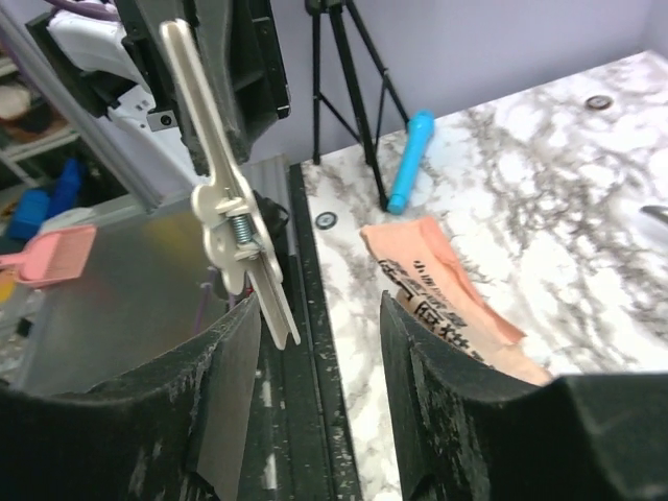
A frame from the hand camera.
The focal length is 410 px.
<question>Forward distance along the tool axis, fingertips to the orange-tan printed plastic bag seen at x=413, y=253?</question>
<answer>21.1 cm</answer>
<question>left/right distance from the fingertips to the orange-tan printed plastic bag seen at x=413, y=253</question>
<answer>9.3 cm right</answer>
